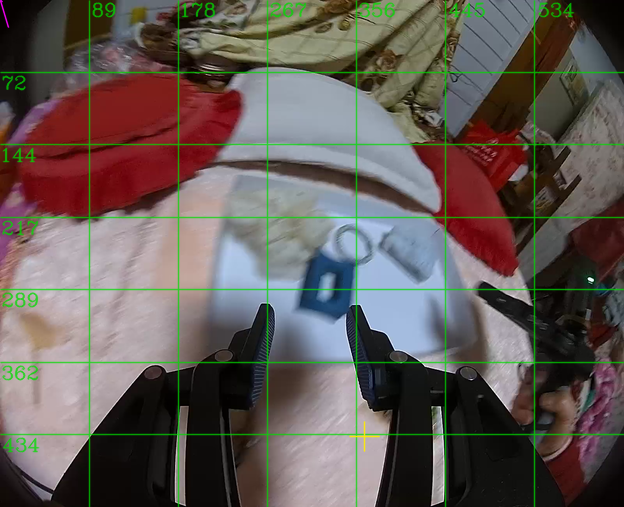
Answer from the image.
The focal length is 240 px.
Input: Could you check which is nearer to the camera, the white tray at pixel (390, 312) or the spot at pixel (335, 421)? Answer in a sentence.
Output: The nearer one is the spot at pixel (335, 421).
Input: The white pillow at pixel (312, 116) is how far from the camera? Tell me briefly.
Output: About 0.303 metres.
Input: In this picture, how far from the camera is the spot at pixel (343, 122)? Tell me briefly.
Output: Maybe 0.314 metres.
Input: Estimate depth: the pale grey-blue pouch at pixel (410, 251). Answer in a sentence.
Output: I'd estimate 0.288 metres.
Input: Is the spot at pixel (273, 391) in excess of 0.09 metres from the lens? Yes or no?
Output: yes
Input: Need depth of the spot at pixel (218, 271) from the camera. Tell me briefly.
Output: 0.228 metres.
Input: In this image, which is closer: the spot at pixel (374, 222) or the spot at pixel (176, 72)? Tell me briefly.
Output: Looks like the spot at pixel (374, 222).
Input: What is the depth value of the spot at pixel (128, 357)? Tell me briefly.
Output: About 0.152 metres from the camera.
